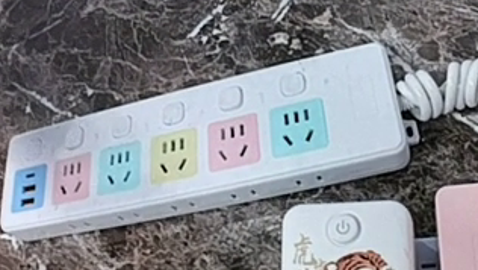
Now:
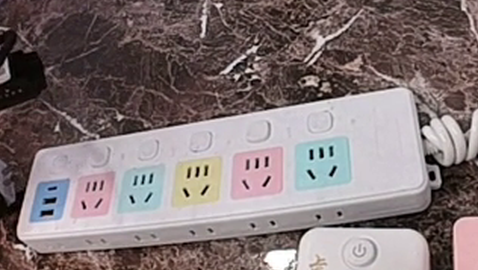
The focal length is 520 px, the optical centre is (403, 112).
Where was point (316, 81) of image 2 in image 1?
[286, 38]
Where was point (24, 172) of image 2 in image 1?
[1, 158]
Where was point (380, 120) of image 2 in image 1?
[354, 79]
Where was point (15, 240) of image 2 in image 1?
[0, 230]
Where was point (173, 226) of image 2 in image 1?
[154, 204]
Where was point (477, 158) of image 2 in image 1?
[454, 111]
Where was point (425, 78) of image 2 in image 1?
[397, 28]
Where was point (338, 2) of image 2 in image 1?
out of view
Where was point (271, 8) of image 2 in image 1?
out of view
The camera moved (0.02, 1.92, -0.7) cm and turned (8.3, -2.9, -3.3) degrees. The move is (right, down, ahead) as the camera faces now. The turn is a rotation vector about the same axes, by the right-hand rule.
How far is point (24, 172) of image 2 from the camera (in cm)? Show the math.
In image 1: (1, 158)
Lens distortion: too large to triangulate
Estimated depth ≈ 36.6 cm
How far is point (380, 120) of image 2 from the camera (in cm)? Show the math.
In image 1: (354, 79)
Lens distortion: small
Without the rotation = (354, 79) rotated by (-8.3, 2.9, 3.3) degrees = (380, 152)
Disparity in y = 152 - 120 = 32 px
Pixels from centre = 152 - 112 = 40 px
Depth = (focal length · move down - pixels from centre · move ahead) / disparity = (520 · 1.92 - 40 · (-0.7)) / 32 = (998.4 - (-28)) / 32 = 1026.4 / 32 = 32.1 cm
